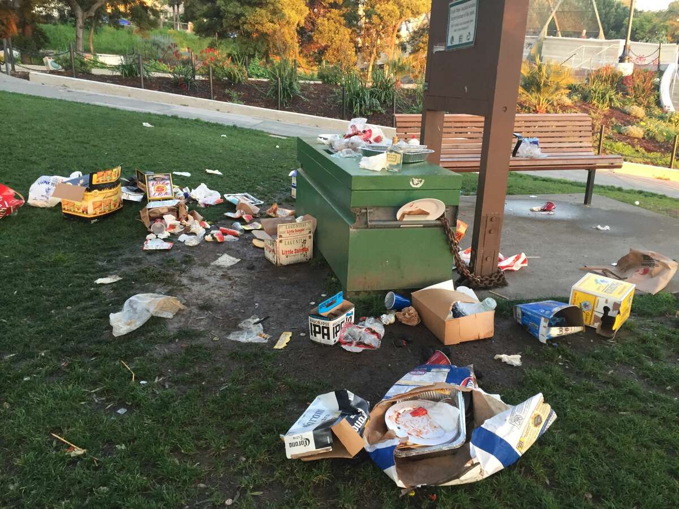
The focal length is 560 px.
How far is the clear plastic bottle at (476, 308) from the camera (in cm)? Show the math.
Opposite edges: (450, 310), (496, 302)
Real span: about 29.2 cm
Span in the image = sqrt((496 - 450)^2 + (310 - 302)^2) = 47 px
Depth = focal length * real span / span in the image = 560 * 29.2 / 47 = 347.9 cm
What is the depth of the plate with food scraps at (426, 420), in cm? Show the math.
Opposite edges: (384, 421), (458, 423)
Real span: about 33.1 cm
Span in the image = sqrt((458 - 384)^2 + (423 - 421)^2) = 74 px
Depth = focal length * real span / span in the image = 560 * 33.1 / 74 = 250.5 cm
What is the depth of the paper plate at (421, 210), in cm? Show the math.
Opposite edges: (397, 210), (445, 209)
Real span: about 32.1 cm
Span in the image = sqrt((445 - 397)^2 + (210 - 209)^2) = 48 px
Depth = focal length * real span / span in the image = 560 * 32.1 / 48 = 374.5 cm
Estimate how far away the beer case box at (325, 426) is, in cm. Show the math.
Opposite edges: (282, 436), (363, 435)
Real span: about 33.2 cm
Span in the image = sqrt((363 - 282)^2 + (436 - 435)^2) = 81 px
Depth = focal length * real span / span in the image = 560 * 33.2 / 81 = 229.5 cm
